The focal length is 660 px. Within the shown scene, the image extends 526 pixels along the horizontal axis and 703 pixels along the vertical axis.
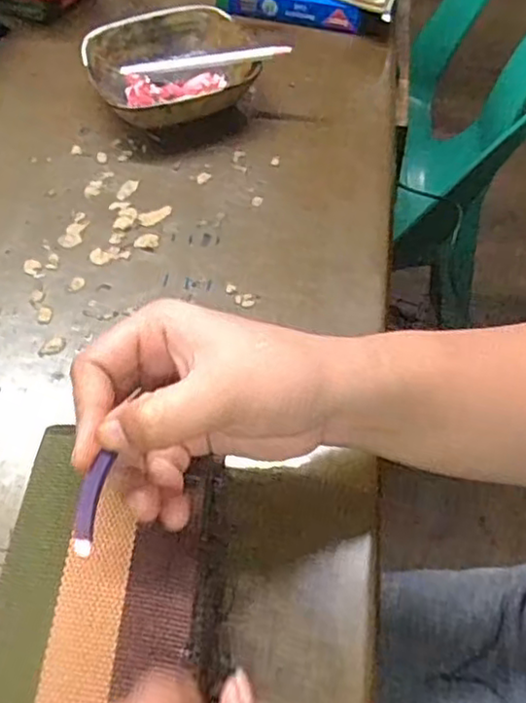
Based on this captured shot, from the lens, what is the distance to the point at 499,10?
1.570 metres

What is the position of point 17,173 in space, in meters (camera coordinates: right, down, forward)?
(-0.186, -0.134, 0.470)

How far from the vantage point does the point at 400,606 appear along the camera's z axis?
1.467ft

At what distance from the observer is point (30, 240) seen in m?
0.431

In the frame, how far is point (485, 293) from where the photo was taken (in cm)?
133.4

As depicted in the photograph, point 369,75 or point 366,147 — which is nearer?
point 366,147

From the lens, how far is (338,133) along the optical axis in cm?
49.5

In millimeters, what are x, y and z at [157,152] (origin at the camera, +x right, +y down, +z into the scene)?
(-80, -152, 483)

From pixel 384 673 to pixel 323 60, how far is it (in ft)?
1.473

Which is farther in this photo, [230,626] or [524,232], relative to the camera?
[524,232]

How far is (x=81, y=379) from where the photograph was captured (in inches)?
10.11

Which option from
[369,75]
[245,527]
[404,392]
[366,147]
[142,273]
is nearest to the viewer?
[404,392]

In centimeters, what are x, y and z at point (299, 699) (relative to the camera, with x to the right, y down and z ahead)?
(1.3, 13.7, 29.5)

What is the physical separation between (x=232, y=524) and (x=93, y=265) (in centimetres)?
19.0

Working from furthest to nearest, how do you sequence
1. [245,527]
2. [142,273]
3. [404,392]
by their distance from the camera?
[142,273]
[245,527]
[404,392]

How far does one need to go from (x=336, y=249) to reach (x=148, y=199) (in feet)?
0.449

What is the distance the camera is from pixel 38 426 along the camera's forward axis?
0.355 m

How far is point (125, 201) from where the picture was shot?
452mm

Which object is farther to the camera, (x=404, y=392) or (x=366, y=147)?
(x=366, y=147)

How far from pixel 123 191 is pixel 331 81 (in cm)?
20.7

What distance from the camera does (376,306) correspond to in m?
0.409

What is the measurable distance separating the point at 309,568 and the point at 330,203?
240 mm

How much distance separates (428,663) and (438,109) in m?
1.571
